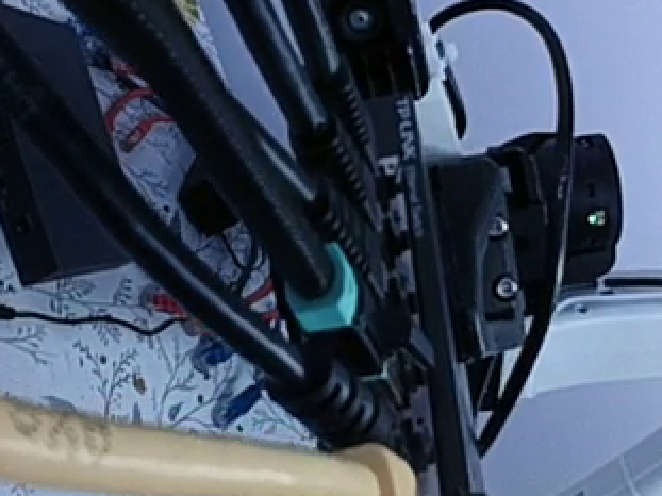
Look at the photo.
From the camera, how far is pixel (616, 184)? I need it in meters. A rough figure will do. Approximately 0.32 meters.
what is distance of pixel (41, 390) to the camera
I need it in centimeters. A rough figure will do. 34 centimeters.
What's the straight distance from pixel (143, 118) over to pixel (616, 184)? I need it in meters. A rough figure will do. That's roughly 0.36 meters.
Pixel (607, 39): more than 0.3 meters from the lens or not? yes
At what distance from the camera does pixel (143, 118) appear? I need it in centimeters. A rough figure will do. It's about 54 centimeters away.
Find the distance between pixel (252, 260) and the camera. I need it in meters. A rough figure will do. It's 0.60 meters away.
